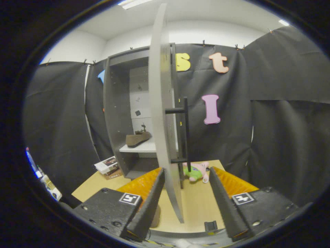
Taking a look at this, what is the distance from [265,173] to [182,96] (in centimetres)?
119.5

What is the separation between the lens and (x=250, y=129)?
2.929 ft

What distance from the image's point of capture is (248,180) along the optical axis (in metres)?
0.842

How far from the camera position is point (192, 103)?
1.015 meters

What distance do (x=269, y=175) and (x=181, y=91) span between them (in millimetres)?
1271

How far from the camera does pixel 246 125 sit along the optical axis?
902mm

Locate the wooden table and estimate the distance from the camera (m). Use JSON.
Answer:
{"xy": [199, 207], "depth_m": 0.400}

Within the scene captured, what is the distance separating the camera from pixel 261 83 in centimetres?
62.4

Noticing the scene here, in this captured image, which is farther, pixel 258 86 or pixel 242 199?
pixel 258 86

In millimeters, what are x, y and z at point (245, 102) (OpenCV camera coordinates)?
(787, -252, 873)

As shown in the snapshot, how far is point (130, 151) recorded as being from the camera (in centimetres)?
57.8

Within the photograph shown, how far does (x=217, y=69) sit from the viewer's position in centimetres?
90.0

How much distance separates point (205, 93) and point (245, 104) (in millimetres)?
436

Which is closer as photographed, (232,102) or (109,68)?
(109,68)

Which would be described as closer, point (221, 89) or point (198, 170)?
point (198, 170)

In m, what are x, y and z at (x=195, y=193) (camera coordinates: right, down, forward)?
(0.164, 0.487, 0.528)

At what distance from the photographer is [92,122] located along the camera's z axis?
1.074 m

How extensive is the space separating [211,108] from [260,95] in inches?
20.25
